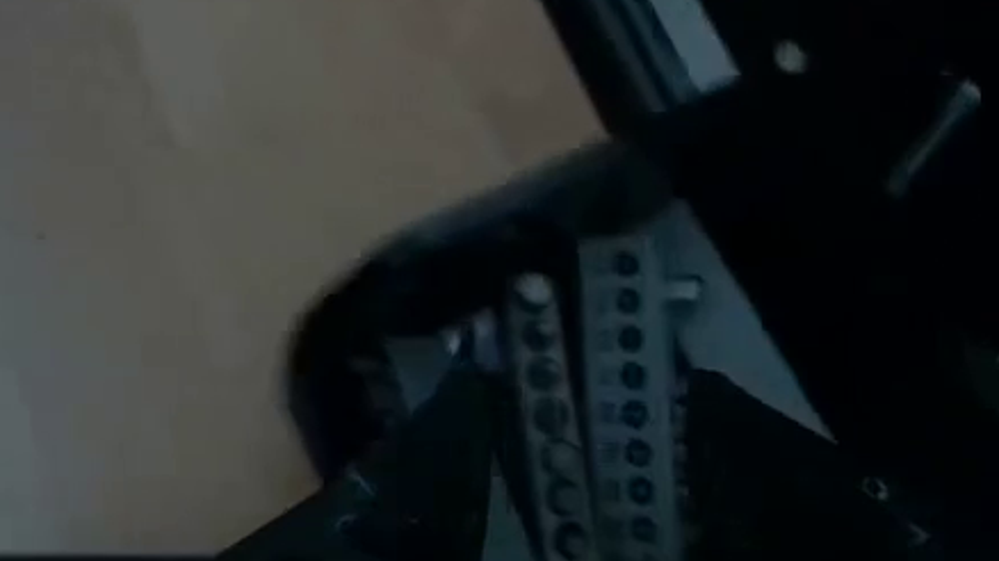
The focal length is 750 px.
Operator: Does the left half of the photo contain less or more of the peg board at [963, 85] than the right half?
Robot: less
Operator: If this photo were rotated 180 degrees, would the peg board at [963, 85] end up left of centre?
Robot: yes
